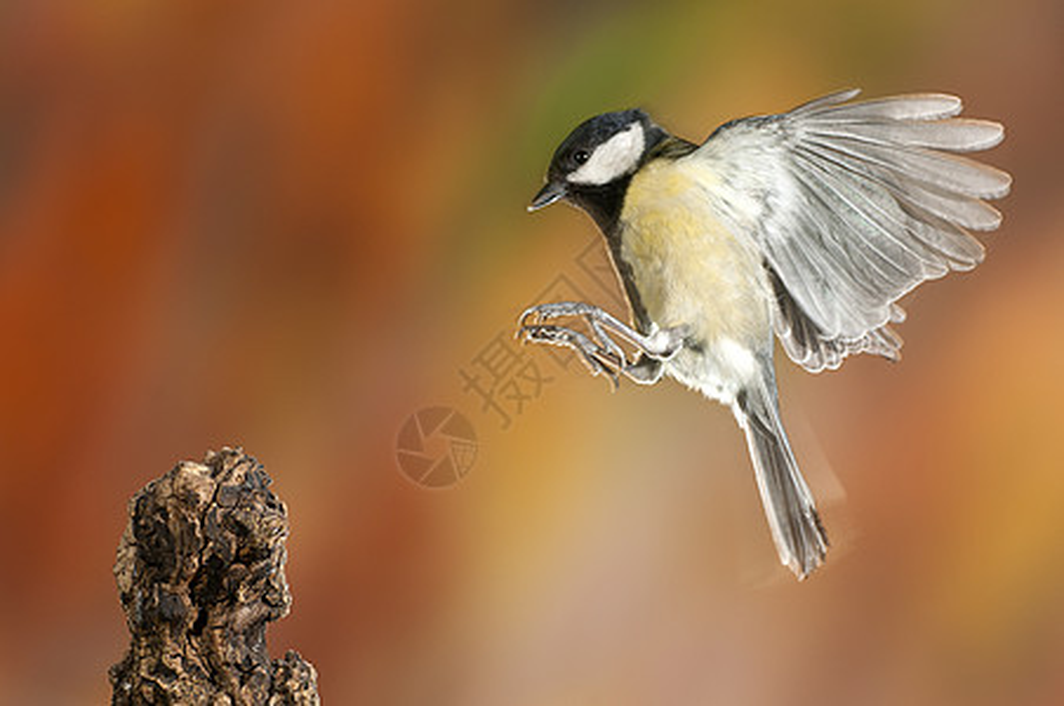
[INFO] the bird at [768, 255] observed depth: 59cm.
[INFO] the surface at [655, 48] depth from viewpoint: 71cm.
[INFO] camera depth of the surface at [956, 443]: 72cm.
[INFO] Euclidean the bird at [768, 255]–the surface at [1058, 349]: 17cm.
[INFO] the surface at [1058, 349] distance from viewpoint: 72cm.
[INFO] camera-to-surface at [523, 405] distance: 70cm.
